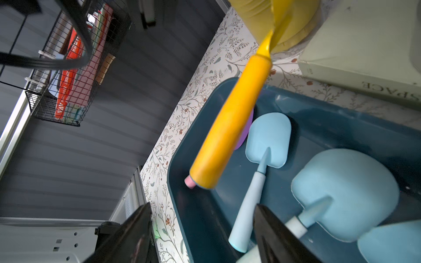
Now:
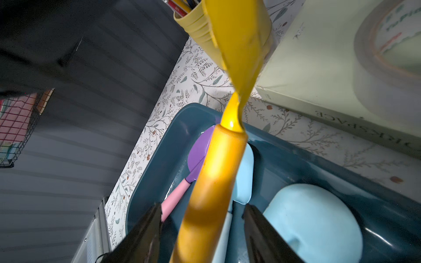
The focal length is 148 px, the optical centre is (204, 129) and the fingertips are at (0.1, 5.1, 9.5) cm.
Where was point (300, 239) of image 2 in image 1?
[332, 196]
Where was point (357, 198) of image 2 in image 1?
[399, 160]
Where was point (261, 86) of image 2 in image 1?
[304, 60]
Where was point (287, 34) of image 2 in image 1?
[338, 7]
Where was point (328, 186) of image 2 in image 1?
[368, 149]
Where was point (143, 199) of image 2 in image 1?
[180, 163]
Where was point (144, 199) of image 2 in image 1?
[181, 162]
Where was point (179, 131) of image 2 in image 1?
[216, 104]
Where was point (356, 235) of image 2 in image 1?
[393, 192]
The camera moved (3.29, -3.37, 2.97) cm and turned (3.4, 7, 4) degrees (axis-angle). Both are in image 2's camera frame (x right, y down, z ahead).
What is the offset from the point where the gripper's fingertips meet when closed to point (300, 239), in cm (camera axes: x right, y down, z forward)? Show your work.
Same point in image 1: (332, 196)
Lens distortion: small
Corrected for the turn = (332, 196) rotated by (-3.4, -7, -4) degrees = (310, 192)
Parallax in y = 192 − 239 = -47 px
Pixels from centre = 192 − 129 = 63 px
Depth = (focal length × move down − pixels from centre × move ahead) / parallax = (148 × (-3.37) − 63 × 2.97) / (-47) = (-498.76 − 187.11) / (-47) = -685.87 / (-47) = 14.6 cm
Right of the camera ≈ 9.6 cm
Down from the camera ≈ 10.2 cm
Offset = (right, down, depth) − fingertips = (9.6, 10.2, 14.6) − (0.1, 5.1, 9.5) = (9.5, 5.1, 5.1) cm
Is that point where the fingertips would close? no
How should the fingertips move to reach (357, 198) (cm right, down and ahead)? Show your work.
Same point in image 1: (399, 160)
Lens distortion: small
Corrected for the turn = (399, 160) rotated by (-3.4, -7, -4) degrees = (359, 153)
Parallax in y = 153 − 198 = -45 px
Pixels from centre = 153 − 129 = 24 px
Depth = (focal length × move down − pixels from centre × move ahead) / parallax = (148 × (-3.37) − 24 × 2.97) / (-45) = (-498.76 − 71.28) / (-45) = -570.04 / (-45) = 12.7 cm
Right of the camera ≈ 13.3 cm
Down from the camera ≈ 5.6 cm
Offset = (right, down, depth) − fingertips = (13.3, 5.6, 12.7) − (0.1, 5.1, 9.5) = (13.2, 0.5, 3.2) cm
Is that point where the fingertips would close? no
